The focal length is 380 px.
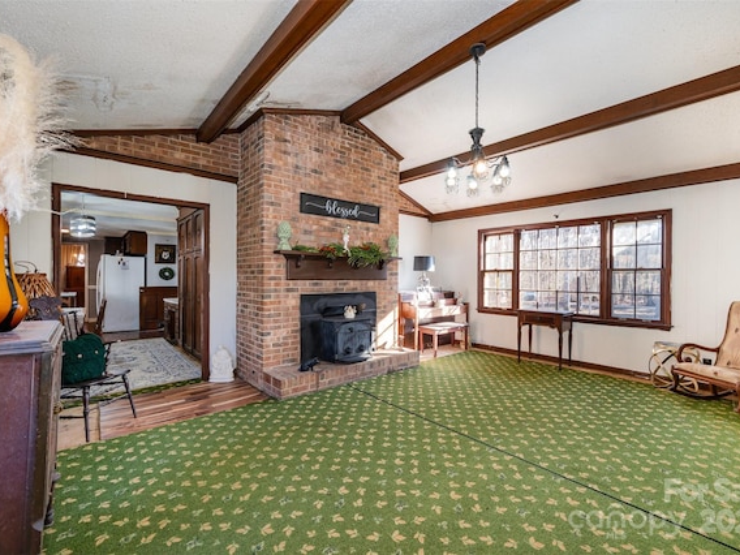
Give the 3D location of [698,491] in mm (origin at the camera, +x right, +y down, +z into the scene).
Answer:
(2073, 1351, 2305)

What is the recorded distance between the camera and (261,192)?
174 inches

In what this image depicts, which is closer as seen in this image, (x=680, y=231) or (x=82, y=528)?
(x=82, y=528)

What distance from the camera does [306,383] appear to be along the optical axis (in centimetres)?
421

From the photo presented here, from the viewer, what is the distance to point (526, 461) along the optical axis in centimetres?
268

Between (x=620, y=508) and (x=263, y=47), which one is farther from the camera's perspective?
(x=263, y=47)

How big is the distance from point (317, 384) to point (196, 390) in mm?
1375

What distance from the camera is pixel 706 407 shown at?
379cm

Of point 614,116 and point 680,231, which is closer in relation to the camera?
point 614,116

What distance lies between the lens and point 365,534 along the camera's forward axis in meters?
1.95

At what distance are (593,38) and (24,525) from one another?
4.61m

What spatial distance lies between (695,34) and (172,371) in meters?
6.39

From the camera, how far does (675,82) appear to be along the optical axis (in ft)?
11.0

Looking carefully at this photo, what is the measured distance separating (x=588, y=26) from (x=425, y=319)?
4.88 meters

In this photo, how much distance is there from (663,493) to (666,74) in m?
3.41

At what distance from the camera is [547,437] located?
10.1ft

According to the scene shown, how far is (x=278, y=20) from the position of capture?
2.63 m

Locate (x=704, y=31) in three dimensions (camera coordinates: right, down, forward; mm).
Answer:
(2553, -1874, 2795)

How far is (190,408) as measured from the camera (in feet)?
12.4

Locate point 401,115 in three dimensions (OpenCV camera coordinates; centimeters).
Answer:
(41, -207, 479)

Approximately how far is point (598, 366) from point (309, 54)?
17.9 ft

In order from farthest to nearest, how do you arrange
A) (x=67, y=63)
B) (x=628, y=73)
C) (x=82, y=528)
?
(x=628, y=73) → (x=67, y=63) → (x=82, y=528)

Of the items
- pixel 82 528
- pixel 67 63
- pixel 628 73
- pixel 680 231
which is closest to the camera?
pixel 82 528
